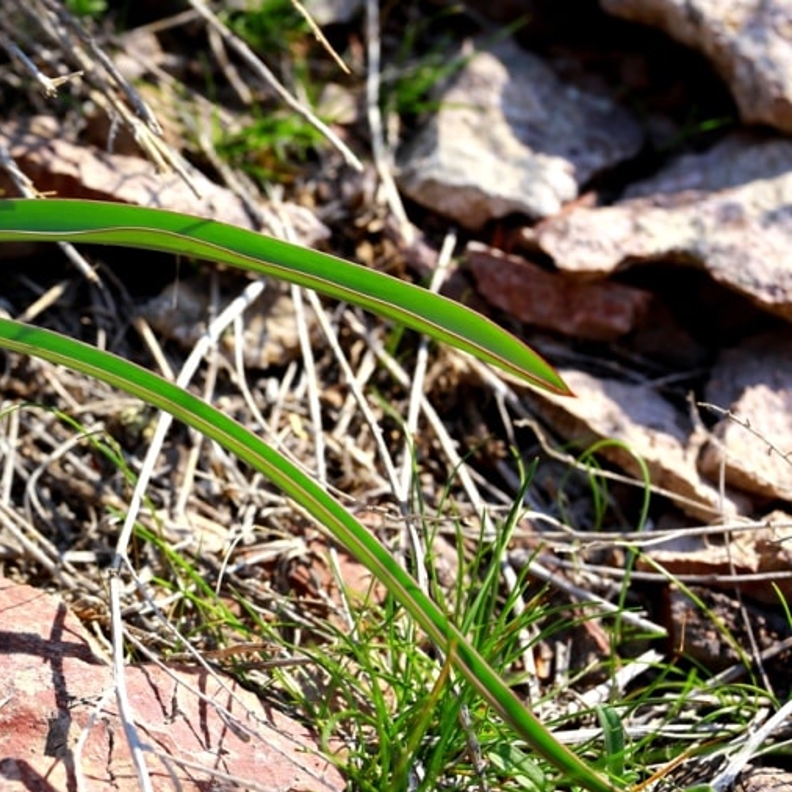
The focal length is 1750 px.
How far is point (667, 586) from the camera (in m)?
0.395
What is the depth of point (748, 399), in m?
0.416
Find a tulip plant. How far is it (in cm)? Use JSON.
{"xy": [77, 354], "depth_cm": 32.1}
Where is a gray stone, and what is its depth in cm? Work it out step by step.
Pixel: (514, 141)
Edge pixels: (401, 169), (626, 113)
Span in the image = sqrt((626 - 401)^2 + (169 - 113)^2) = 232 px
Actual span ≈ 6.3 cm
Distance from the camera = focal length * actual span / span in the image = 1750 * 6.3 / 232 = 47.5 cm
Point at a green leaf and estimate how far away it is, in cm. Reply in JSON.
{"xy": [216, 434], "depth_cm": 31.5}
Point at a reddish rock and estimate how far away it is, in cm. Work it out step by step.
Pixel: (639, 440)
Edge pixels: (562, 378), (745, 512)
Span in the image = sqrt((745 - 562)^2 + (512 - 378)^2) = 227 px
Actual span ≈ 5.4 cm
Distance from the camera = focal length * actual span / span in the image = 1750 * 5.4 / 227 = 41.6 cm
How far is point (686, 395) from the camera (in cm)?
42.5
